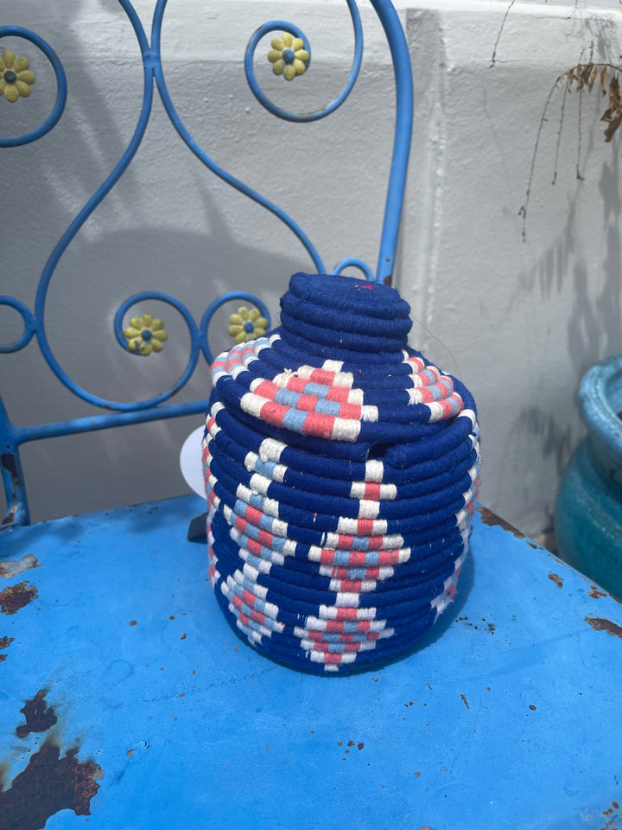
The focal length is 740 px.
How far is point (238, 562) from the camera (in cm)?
47.6
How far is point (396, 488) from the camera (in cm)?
43.2
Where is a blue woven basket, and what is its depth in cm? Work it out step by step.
Location: (338, 478)
Endpoints: (334, 672), (341, 277)
Size in the image = √((341 − 334)² + (672 − 277)²) = 395 px
True size ≈ 24.0 cm
Distance from the camera = focal length × true size / size in the image = 740 × 24.0 / 395 = 45.0 cm
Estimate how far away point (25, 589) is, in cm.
55.1
